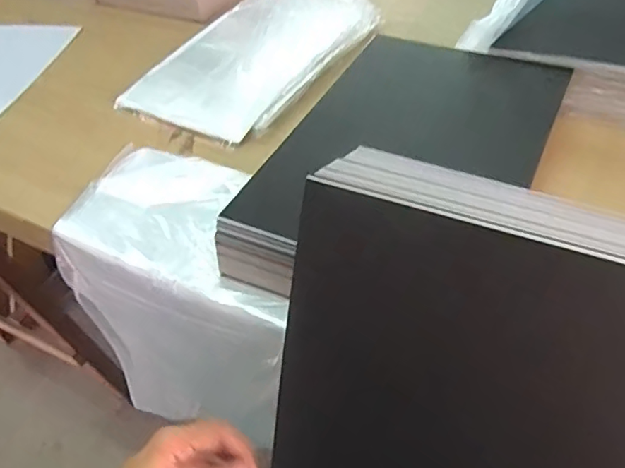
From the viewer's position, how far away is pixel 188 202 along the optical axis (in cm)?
60.4

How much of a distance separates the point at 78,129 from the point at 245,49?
0.32 metres

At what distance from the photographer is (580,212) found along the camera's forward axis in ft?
1.09

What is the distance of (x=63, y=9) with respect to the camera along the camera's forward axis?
132.3 centimetres

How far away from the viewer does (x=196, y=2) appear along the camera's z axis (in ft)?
3.11

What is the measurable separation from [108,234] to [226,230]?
177 mm

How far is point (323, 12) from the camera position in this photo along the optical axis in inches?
34.04

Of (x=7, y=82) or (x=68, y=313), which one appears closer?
(x=7, y=82)

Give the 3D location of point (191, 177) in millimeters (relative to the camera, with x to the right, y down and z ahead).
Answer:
(-142, -66, 623)

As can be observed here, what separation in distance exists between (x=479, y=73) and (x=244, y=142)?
0.30 meters

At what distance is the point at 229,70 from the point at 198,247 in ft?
1.07

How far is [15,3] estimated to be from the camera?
1.24m

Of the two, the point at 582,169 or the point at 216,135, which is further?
the point at 216,135

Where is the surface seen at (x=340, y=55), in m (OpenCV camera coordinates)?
(0.042, -0.265, 0.793)

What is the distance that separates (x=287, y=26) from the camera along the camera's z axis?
85.3 centimetres

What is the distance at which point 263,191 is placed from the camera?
539 millimetres

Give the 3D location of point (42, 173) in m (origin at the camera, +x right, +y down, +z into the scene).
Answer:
(-0.447, -0.100, 0.883)

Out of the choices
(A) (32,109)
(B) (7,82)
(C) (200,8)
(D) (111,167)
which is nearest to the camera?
(D) (111,167)

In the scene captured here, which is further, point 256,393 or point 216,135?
point 216,135

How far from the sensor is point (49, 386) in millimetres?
1567

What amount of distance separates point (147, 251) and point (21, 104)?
1.472 feet

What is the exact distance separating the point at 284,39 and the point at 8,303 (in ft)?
3.42

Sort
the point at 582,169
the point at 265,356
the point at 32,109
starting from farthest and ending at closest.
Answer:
the point at 32,109 → the point at 582,169 → the point at 265,356
